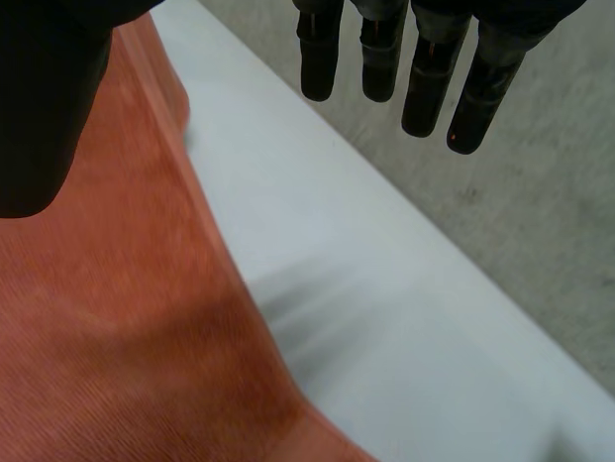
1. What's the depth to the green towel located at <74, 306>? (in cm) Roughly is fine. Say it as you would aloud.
not visible
